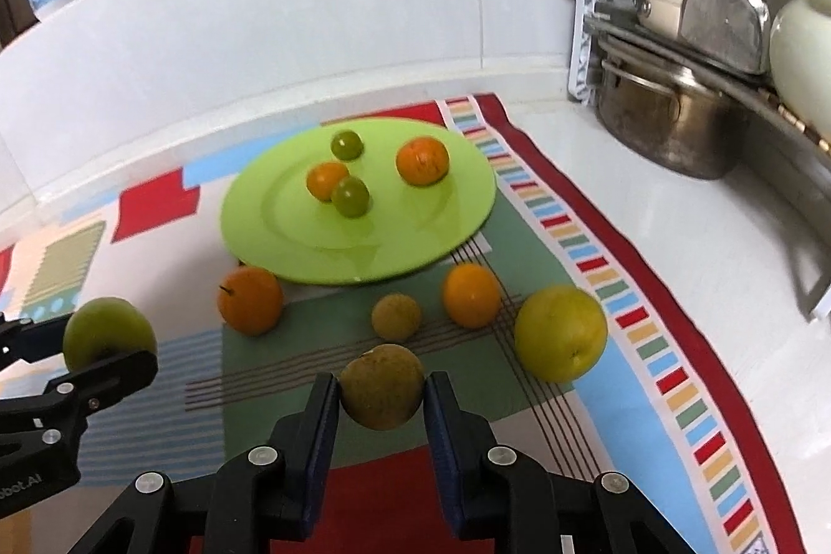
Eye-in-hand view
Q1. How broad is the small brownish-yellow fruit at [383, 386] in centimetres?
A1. 3

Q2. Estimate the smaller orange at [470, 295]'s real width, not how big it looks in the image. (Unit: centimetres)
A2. 3

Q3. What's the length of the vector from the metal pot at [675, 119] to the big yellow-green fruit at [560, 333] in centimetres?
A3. 30

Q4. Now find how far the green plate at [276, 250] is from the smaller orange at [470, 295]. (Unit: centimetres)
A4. 14

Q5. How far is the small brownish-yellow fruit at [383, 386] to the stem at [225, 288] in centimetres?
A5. 13

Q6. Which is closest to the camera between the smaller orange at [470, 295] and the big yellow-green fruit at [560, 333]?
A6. big yellow-green fruit

